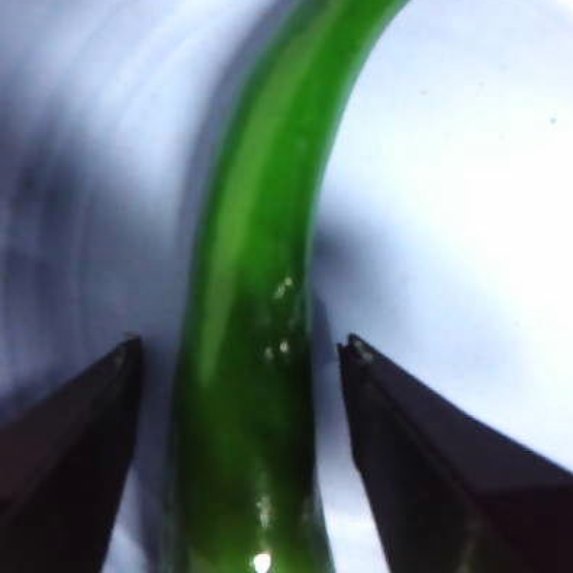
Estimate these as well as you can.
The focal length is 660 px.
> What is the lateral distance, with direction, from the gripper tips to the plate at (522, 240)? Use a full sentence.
The side offset from the fingertips to the plate at (522, 240) works out to 7.3 cm right.
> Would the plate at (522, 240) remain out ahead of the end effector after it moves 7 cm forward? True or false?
False
